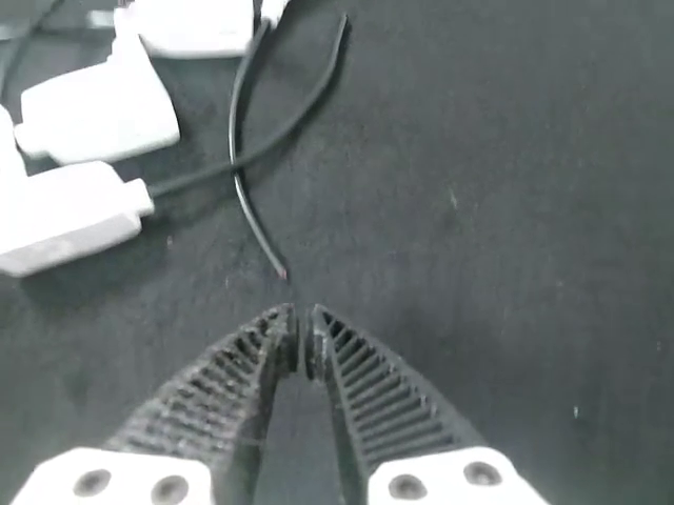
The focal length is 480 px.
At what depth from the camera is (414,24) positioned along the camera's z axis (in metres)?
0.214

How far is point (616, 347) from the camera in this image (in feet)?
0.529

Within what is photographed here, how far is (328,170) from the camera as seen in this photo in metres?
0.189

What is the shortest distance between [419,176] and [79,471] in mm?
149

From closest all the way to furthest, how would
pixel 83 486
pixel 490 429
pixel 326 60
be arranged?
pixel 83 486
pixel 490 429
pixel 326 60

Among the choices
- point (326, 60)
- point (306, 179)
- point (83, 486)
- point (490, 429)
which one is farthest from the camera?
point (326, 60)

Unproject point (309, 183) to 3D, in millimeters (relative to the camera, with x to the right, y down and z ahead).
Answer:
(-9, -24, 187)

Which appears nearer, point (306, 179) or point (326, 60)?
point (306, 179)

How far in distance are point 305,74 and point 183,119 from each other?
0.181 ft

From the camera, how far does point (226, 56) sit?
0.211 metres

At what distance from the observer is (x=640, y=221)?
17.7 cm

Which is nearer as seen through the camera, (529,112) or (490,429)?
(490,429)

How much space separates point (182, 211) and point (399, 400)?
124mm

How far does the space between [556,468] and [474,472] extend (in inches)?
3.65

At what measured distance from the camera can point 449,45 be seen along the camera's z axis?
0.686ft

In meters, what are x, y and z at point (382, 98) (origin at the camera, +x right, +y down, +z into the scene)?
(0.022, -0.062, 0.200)

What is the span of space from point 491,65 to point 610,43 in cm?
5.3

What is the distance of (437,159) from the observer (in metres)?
0.189

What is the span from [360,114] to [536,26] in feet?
0.294

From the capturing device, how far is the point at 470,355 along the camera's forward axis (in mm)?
162

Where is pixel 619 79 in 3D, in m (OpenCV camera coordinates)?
(0.120, -0.069, 0.200)

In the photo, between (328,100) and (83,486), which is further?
(328,100)

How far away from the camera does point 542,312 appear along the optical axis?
0.166m
